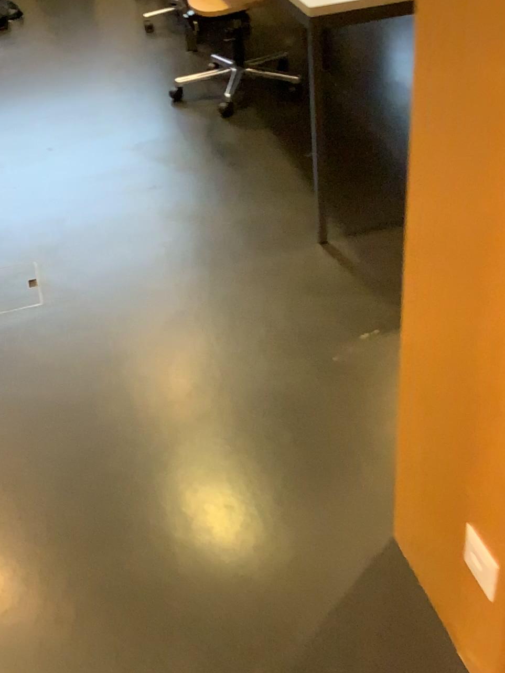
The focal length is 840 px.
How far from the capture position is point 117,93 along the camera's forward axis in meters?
4.13

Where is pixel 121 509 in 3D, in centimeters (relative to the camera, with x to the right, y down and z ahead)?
(-30, 39, 187)

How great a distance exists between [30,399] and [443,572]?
1.21m

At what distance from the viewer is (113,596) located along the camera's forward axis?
167 cm

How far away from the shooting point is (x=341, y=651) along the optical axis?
5.03ft

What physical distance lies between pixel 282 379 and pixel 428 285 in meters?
0.96

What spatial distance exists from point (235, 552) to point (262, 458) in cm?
28

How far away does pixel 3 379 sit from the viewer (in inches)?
90.5

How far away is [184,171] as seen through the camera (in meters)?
3.29

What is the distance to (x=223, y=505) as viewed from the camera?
1.85m

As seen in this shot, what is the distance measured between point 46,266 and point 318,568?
5.04 feet

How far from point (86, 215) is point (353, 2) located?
1.21 meters

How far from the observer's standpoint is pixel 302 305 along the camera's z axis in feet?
8.14

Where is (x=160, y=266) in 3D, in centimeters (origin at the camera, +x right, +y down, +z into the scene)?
(-30, -23, 273)

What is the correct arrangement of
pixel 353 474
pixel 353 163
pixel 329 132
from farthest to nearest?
pixel 329 132, pixel 353 163, pixel 353 474

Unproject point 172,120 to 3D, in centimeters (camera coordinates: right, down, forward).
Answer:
(-36, -96, 375)

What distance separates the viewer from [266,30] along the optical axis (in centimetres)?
440

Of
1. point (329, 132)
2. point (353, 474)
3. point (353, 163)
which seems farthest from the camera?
point (329, 132)

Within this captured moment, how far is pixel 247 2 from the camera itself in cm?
375

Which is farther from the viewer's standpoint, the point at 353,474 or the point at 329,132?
the point at 329,132

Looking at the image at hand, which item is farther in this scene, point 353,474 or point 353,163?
point 353,163

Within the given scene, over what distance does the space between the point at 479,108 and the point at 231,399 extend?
1.26 m
